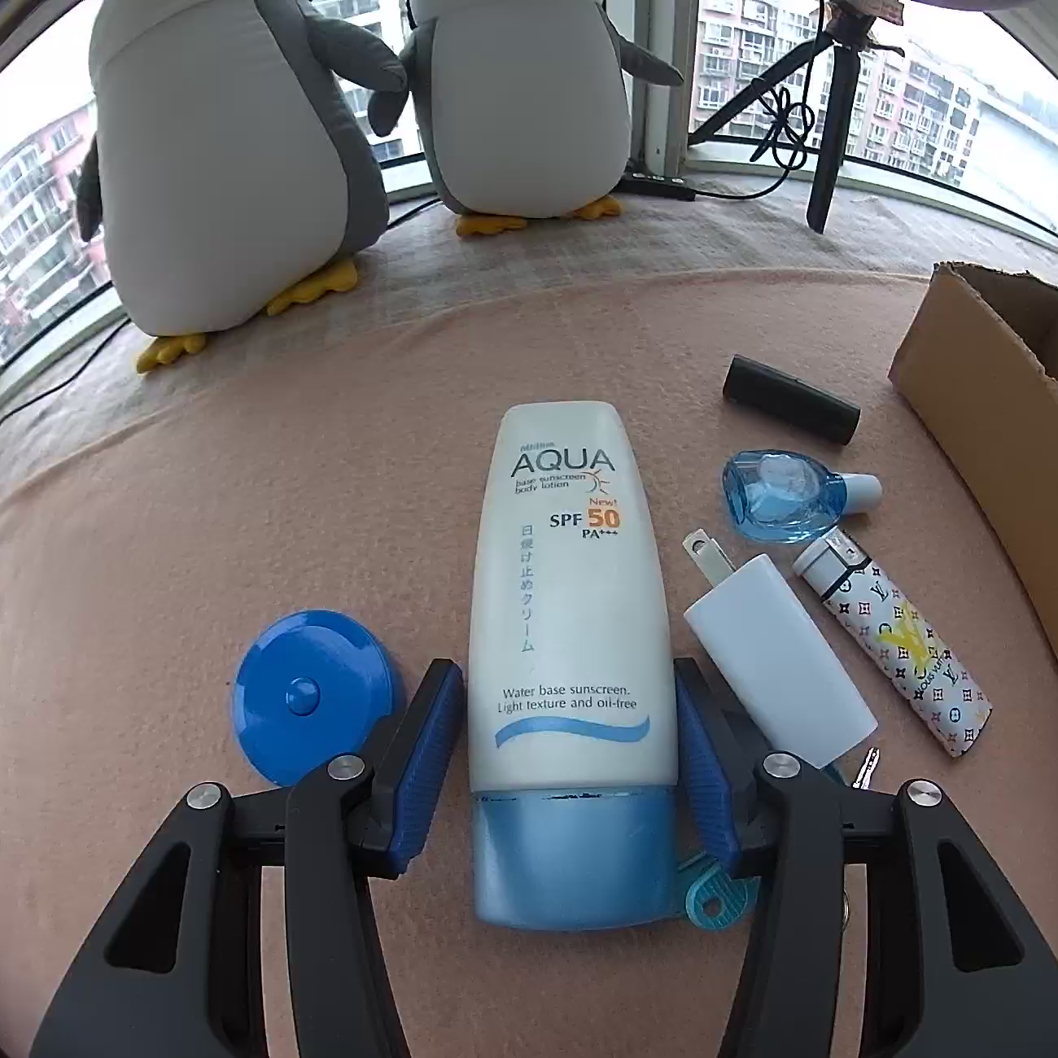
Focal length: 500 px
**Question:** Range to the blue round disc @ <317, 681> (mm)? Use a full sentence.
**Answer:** From the viewpoint of this photo, the blue round disc @ <317, 681> is 111 millimeters away.

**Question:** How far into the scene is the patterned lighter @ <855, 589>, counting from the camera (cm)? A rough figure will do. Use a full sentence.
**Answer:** Seen from the camera, the patterned lighter @ <855, 589> lies at a depth of 12 centimeters.

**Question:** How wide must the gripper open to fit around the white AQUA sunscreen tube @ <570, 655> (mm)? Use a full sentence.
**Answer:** A grasp on the white AQUA sunscreen tube @ <570, 655> requires a jaw opening of about 44 millimeters.

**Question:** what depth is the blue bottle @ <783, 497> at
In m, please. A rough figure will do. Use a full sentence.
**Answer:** The blue bottle @ <783, 497> lies at roughly 0.14 meters from the camera.

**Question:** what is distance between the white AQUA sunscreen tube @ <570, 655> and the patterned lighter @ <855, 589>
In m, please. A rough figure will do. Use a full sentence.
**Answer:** From the white AQUA sunscreen tube @ <570, 655> to the patterned lighter @ <855, 589> it is 0.08 meters.

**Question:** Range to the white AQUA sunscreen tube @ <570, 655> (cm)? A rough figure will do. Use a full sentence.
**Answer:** From the viewpoint of this photo, the white AQUA sunscreen tube @ <570, 655> is 10 centimeters away.

